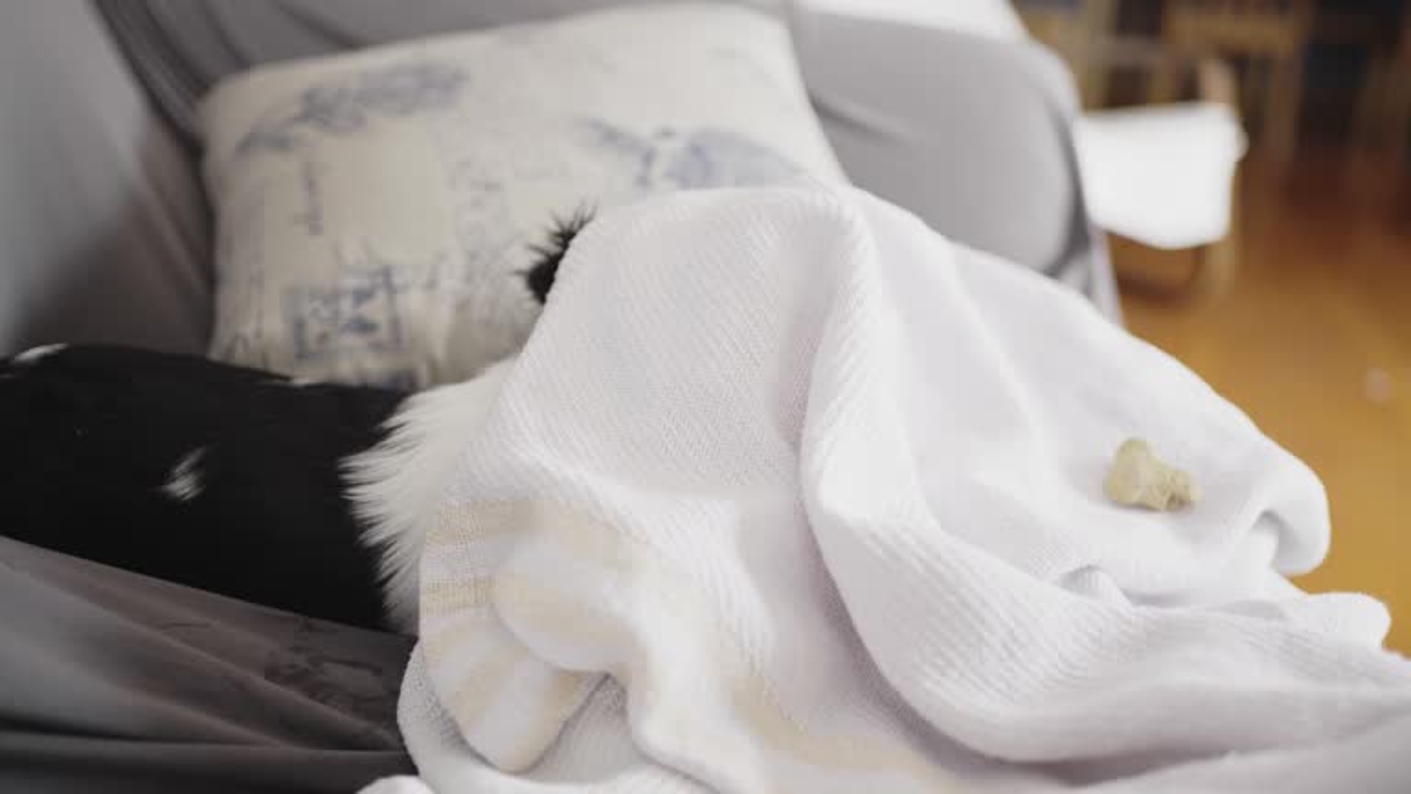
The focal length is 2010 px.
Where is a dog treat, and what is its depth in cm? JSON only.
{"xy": [1147, 480], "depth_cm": 79.4}
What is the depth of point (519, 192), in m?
0.937
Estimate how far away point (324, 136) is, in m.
0.972
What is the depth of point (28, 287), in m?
0.907
